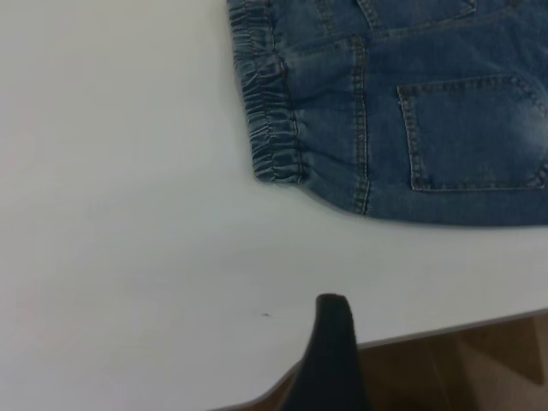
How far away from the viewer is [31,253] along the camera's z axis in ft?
1.469

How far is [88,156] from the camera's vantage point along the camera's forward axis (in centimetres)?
48.3

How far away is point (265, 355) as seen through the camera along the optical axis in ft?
1.301

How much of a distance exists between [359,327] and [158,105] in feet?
0.907

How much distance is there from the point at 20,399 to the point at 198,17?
1.273 feet

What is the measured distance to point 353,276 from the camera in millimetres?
426

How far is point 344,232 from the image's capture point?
0.445 m

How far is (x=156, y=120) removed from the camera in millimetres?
495

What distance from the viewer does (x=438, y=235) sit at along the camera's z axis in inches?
17.35

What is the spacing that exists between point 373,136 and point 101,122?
0.252 m

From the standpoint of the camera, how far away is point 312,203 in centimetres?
45.9

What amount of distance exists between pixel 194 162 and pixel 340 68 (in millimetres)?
156

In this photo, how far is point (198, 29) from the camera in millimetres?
538

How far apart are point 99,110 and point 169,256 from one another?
165mm

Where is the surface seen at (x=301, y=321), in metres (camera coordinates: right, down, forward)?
(0.017, 0.086, 0.409)

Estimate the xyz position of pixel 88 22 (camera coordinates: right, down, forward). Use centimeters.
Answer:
(-19.6, -19.4, 54.2)

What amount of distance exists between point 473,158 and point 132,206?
0.298m

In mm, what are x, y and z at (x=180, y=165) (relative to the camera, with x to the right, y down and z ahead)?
(-91, -42, 477)
